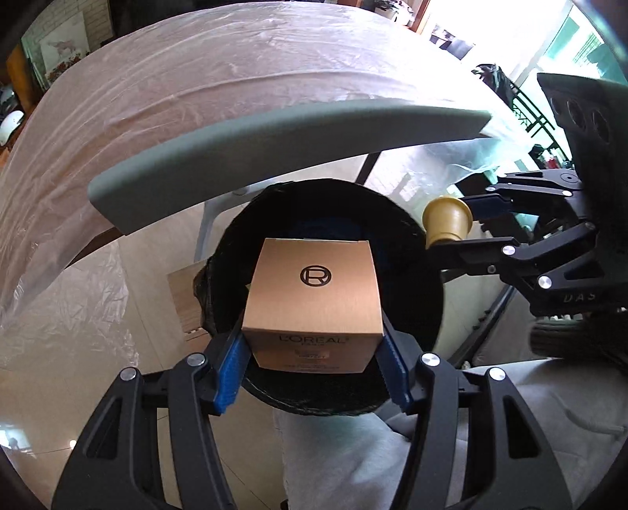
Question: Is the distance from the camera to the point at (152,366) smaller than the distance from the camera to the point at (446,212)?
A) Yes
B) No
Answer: B)

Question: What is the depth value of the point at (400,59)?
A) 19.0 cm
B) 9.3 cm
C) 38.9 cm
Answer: A)

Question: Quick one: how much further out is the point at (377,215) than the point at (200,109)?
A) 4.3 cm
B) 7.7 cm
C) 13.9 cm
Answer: C)

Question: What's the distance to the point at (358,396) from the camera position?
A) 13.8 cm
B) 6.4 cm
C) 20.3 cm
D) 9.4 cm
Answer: C)

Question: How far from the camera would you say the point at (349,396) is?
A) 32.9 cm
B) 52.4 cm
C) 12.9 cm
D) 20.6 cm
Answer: D)

